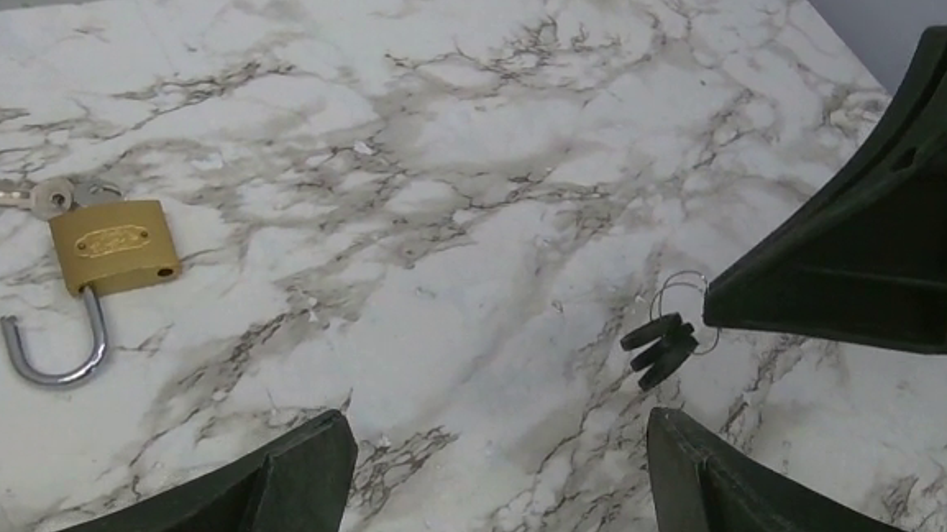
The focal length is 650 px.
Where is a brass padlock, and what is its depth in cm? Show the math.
Position in the image: (114, 245)
Endpoints: (105, 204), (124, 289)
Size in pixels = sqrt((124 - 105)^2 + (289 - 204)^2) = 87 px
Actual size: about 4.2 cm
Distance = focal length * actual size / size in pixels = 650 * 4.2 / 87 = 31.4 cm
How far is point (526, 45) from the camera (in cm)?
47.7
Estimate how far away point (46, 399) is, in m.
0.28
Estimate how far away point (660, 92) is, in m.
0.50
